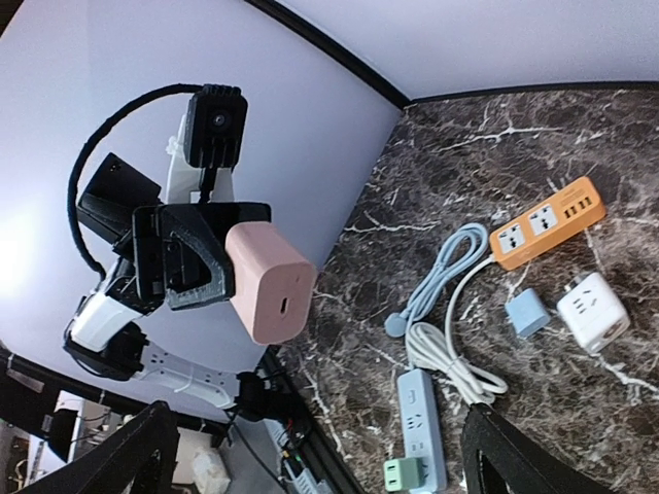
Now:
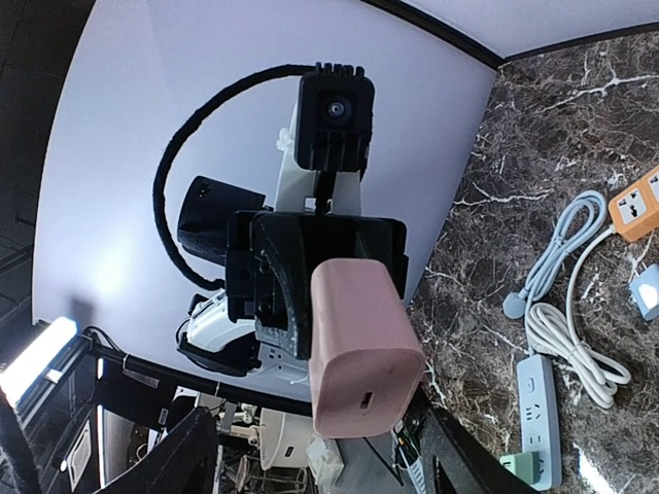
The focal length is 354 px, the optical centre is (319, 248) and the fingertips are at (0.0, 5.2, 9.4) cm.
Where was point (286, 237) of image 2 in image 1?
[191, 218]
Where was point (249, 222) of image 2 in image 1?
[152, 215]
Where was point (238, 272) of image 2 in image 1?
[146, 256]
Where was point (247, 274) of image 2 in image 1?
[154, 257]
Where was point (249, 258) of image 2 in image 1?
[156, 243]
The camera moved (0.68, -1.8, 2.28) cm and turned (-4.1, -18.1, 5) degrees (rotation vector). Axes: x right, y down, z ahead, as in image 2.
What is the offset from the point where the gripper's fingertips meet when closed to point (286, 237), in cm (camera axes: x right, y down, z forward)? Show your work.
Match in image 1: (191, 218)
Lens distortion: small
Without the rotation = (191, 218) rotated by (4.1, 18.1, -5) degrees = (304, 201)
Shift in y = 201 - 237 = -36 px
Pixels from centre = 201 - 248 = -47 px
Depth = (focal length * move down - pixels from centre * move ahead) / shift = (354 * (-1.8) - (-47) * 2.28) / (-36) = (-637.2 - (-107.16)) / (-36) = -530.04 / (-36) = 14.7 cm
Right of the camera = (x - centre x) * depth / focal length = (286 - 319) * 14.7 / 354 = -1.4 cm
Down from the camera = (y - centre y) * depth / focal length = (237 - 248) * 14.7 / 354 = -0.5 cm
Offset = (right, down, depth) - fingertips = (-1.4, -0.5, 14.7) - (0.0, 5.2, 9.4) = (-1.4, -5.7, 5.3) cm
Between the fingers? no
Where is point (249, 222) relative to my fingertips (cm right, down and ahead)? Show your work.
Match in image 1: (152, 215)
Lens distortion: too large to triangulate
Depth by eye: about 19.3 cm
Right of the camera = (x - centre x) * depth / focal length = (249 - 319) * 19.3 / 354 = -3.8 cm
Down from the camera = (y - centre y) * depth / focal length = (222 - 248) * 19.3 / 354 = -1.4 cm
Offset = (right, down, depth) - fingertips = (-3.8, -1.4, 19.3) - (0.0, 5.2, 9.4) = (-3.8, -6.6, 9.9) cm
Between the fingers? no
